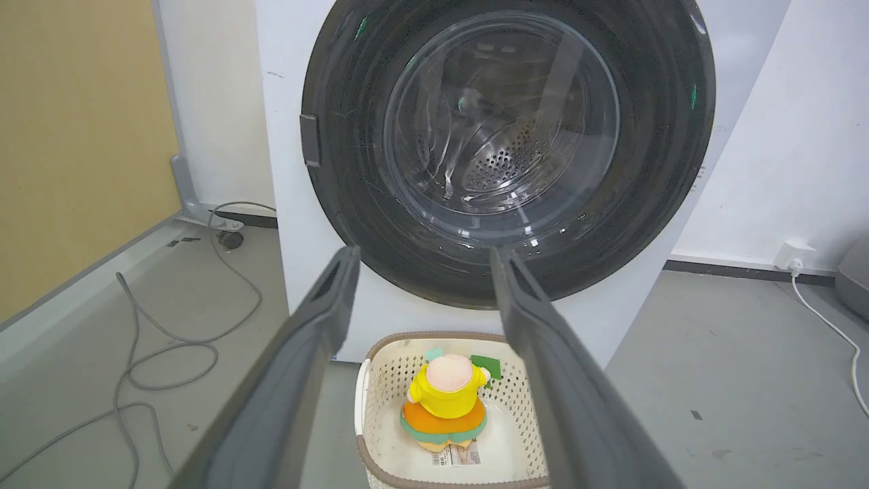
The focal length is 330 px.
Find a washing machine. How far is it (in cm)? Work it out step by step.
Position in the image: (514, 124)
Opposite edges: (273, 183), (705, 183)
Size in pixels = 705 - 273 = 432 px
Physical size ≈ 60.0 cm
Distance = focal length · physical size / size in pixels = 330 · 60.0 / 432 = 45.8 cm
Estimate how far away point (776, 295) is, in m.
1.066
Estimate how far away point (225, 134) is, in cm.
98.1
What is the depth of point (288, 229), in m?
0.507
